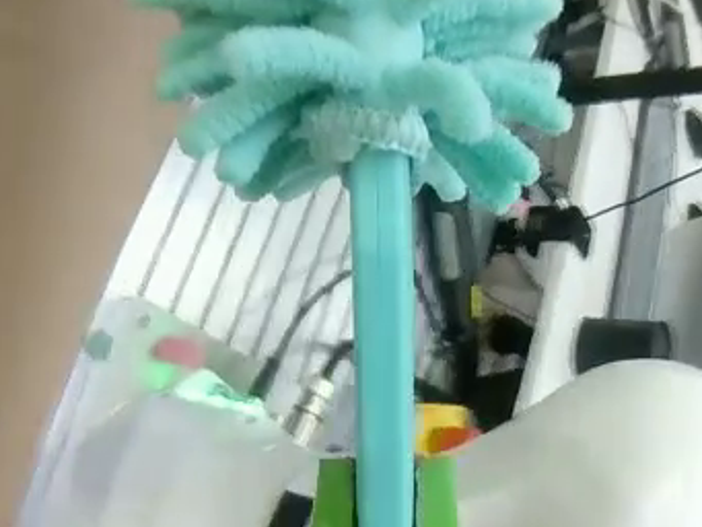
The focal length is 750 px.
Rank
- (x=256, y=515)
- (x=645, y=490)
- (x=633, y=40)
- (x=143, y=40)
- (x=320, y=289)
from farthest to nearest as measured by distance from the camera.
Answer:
(x=633, y=40) → (x=320, y=289) → (x=256, y=515) → (x=143, y=40) → (x=645, y=490)

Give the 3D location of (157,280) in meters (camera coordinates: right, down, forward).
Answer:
(-0.139, 0.012, 0.525)

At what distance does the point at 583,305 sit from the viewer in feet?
2.769

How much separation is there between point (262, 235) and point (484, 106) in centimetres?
49.5

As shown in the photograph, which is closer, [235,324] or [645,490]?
[645,490]

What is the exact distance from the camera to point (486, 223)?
849 millimetres

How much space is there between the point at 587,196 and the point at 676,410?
0.602 meters

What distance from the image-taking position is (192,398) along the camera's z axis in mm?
512

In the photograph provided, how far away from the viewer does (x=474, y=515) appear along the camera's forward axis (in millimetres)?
308

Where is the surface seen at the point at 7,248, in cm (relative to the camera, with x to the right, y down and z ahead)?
(-14.6, -0.8, 29.6)

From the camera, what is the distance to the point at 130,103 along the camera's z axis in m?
0.343

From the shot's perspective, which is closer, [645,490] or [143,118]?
[645,490]

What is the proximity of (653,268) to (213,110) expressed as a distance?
98.3cm

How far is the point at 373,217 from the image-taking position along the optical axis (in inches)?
4.72

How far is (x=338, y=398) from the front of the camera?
641 millimetres

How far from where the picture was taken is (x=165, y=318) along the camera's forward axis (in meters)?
0.520

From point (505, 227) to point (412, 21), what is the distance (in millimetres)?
763

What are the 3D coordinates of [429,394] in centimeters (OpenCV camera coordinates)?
(8.0, 13.3, 75.2)

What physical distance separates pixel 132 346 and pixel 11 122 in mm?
236

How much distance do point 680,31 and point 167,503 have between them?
1039 millimetres

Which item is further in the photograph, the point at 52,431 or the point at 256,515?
the point at 52,431

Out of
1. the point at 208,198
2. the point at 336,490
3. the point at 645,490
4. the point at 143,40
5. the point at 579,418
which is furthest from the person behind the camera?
the point at 208,198

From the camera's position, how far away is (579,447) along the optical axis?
292mm
